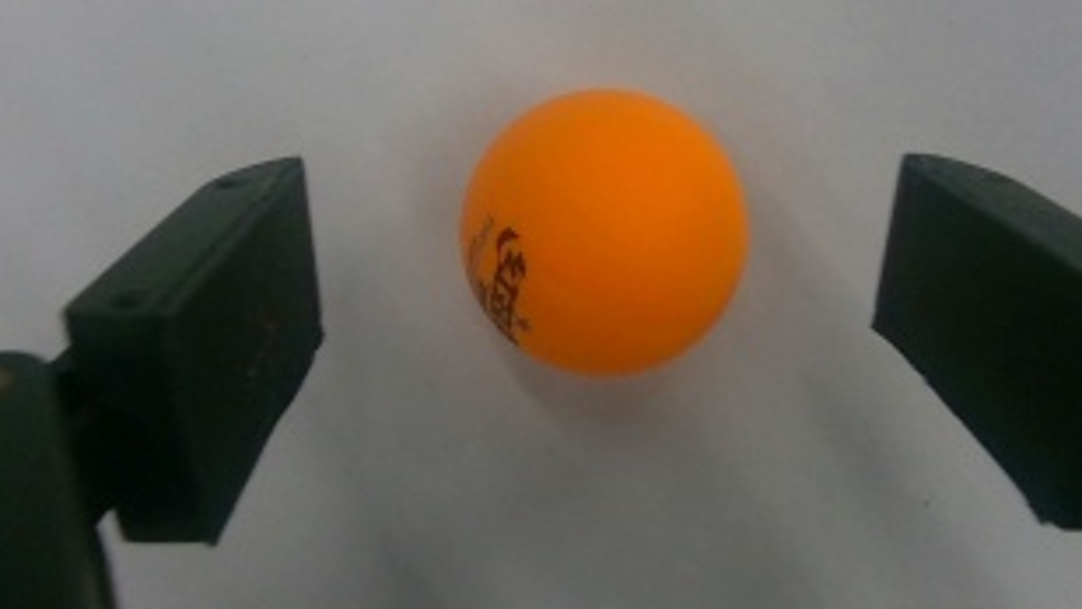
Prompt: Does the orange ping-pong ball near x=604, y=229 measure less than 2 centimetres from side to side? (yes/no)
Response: no

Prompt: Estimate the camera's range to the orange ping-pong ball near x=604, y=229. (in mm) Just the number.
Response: 93

